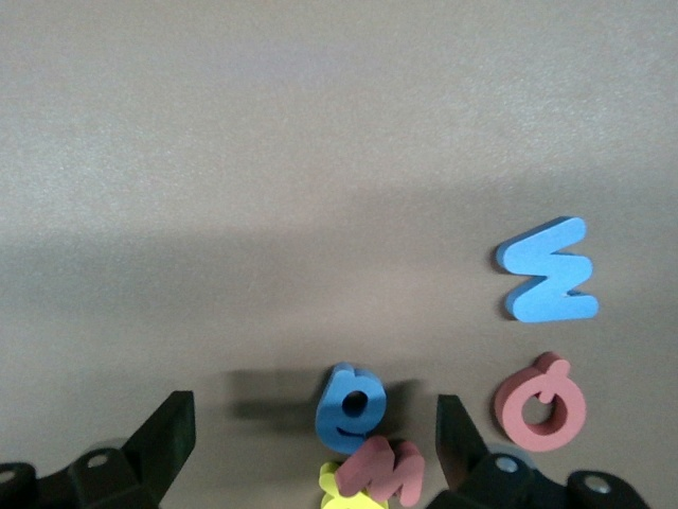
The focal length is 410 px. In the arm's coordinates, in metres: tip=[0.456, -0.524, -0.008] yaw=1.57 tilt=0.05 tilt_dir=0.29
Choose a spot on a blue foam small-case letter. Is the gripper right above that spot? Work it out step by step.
Blue foam small-case letter: at (352, 405)
Going straight down, the gripper lands at: (316, 414)
Error right in the picture: about 0.014 m
Error up in the picture: about 0.004 m
Picture right, in the arm's axes = (cos(yaw), sin(yaw)) = (cos(1.57), sin(1.57)) = (0.001, 1.000)
Picture up, in the arm's axes = (-sin(yaw), cos(yaw)) = (-1.000, 0.001)
Move = error right * picture right + error up * picture up = 0.014 * (0.001, 1.000) + 0.004 * (-1.000, 0.001) = (-0.004, 0.014) m
New position = tip + move = (0.456, -0.524) + (-0.004, 0.014) = (0.452, -0.510) m
Distance to move = sqrt((-0.004)^2 + 0.014^2) = 0.015 m
Lined up (within 0.02 m)? 0.015 < 0.02, so yes
